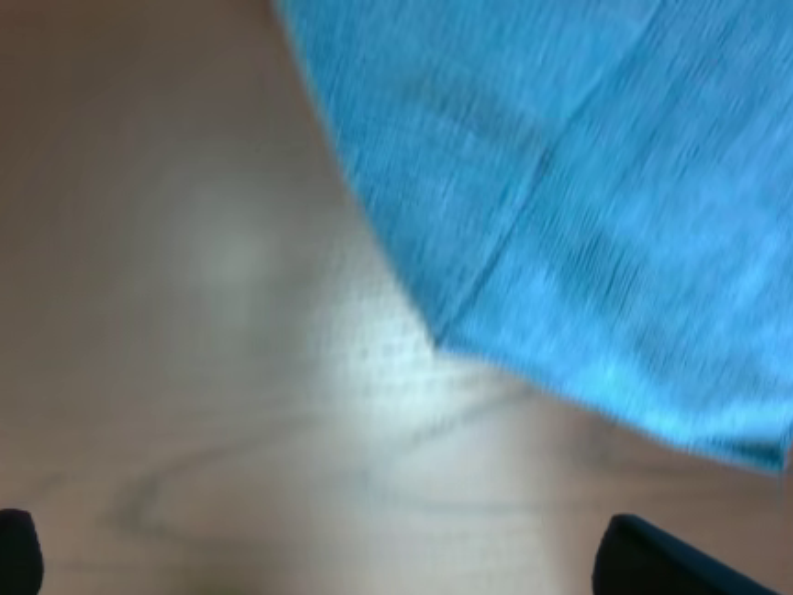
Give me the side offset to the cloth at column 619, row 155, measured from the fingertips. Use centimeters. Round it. right by 9
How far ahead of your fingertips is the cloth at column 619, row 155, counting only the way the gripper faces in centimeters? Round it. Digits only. 11
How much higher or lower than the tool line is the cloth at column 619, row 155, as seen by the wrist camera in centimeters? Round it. up by 4
